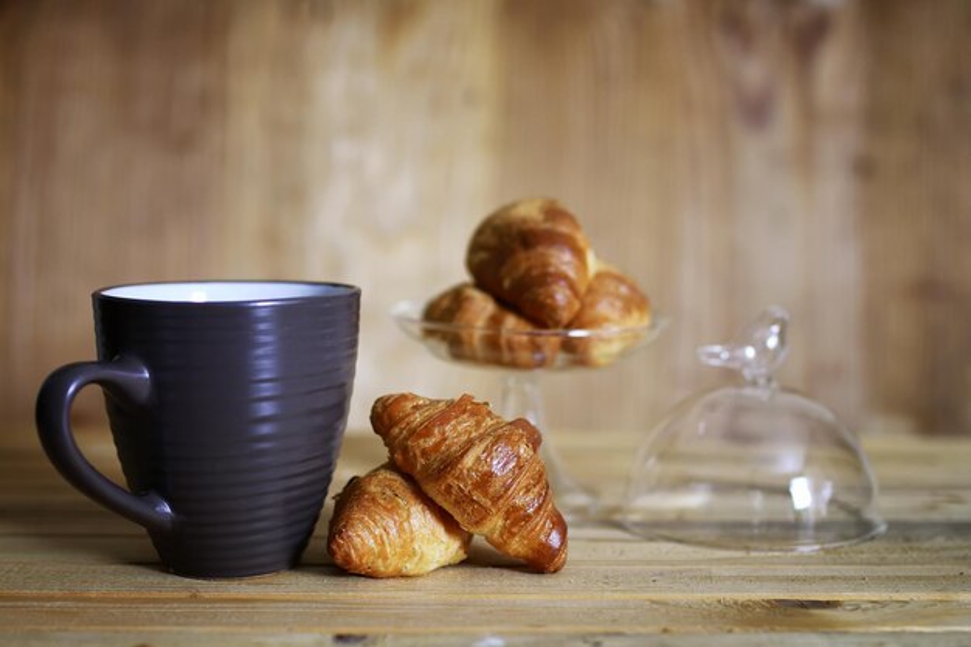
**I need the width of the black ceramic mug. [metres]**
About 0.096 m, judging by the image.

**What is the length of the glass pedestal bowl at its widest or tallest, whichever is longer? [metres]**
About 0.114 m, I think.

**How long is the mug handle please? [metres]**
Somewhere around 0.060 m.

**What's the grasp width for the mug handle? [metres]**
My estimate is 0.038 m.

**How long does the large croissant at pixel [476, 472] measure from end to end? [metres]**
It's 0.082 m long.

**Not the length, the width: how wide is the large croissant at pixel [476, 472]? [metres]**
roughly 0.041 m

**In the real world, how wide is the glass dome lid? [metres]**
Roughly 0.096 m.

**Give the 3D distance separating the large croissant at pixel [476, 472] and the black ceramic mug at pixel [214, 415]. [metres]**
It's about 0.091 m.

